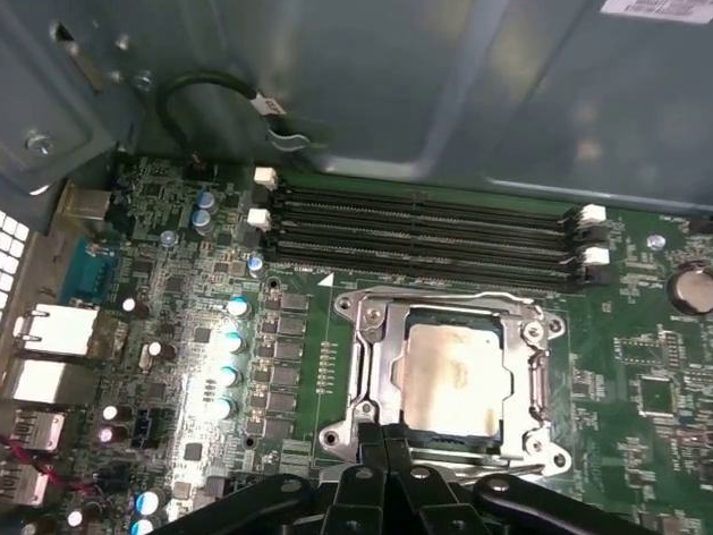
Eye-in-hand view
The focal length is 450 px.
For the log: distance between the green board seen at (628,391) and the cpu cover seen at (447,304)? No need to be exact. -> 9 centimetres or so.
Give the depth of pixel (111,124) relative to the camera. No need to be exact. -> Approximately 16 centimetres.
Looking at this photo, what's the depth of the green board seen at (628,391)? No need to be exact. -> Close to 19 centimetres.
